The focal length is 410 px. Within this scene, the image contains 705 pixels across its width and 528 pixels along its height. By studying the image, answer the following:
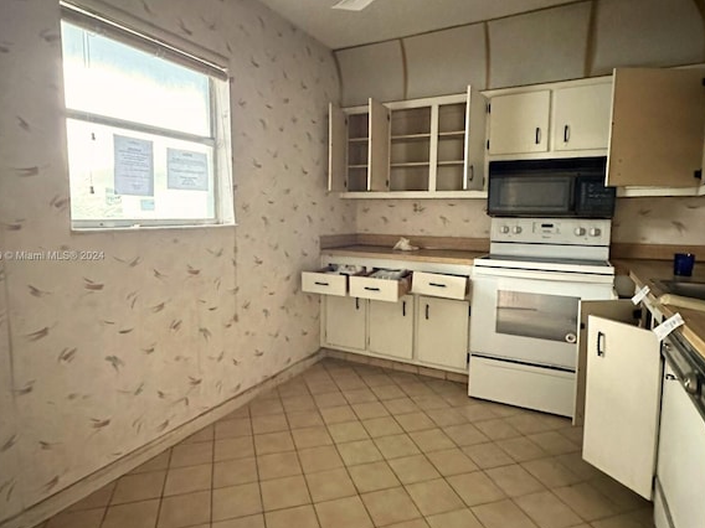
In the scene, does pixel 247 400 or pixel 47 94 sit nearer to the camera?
pixel 47 94

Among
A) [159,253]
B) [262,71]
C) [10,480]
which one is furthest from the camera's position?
[262,71]

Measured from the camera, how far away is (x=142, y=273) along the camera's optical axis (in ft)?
6.38

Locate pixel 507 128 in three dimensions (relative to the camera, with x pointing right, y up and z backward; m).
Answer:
(1.08, 0.96, -2.88)

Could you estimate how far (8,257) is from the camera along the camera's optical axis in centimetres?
145

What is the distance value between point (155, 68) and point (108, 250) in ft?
3.18

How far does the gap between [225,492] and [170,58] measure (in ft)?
6.88

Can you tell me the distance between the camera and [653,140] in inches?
92.7

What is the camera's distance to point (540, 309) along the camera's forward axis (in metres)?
2.59

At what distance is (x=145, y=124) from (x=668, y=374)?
8.12 feet

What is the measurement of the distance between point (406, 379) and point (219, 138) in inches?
84.2

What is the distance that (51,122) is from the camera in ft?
5.08

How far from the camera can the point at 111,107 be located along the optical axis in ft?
5.98

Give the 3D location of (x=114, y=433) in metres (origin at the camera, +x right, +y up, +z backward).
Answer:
(-1.10, -0.78, -1.88)

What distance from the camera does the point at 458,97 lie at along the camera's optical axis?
3.04 meters

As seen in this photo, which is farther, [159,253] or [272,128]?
[272,128]

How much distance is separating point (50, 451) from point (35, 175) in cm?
110

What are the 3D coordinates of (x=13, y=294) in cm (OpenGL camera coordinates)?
(-125, -11, -147)

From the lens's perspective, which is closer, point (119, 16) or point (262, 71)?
point (119, 16)

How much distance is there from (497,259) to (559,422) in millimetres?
1043

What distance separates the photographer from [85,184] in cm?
174

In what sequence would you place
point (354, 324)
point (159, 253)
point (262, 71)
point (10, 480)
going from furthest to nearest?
point (354, 324) → point (262, 71) → point (159, 253) → point (10, 480)

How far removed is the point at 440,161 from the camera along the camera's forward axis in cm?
329
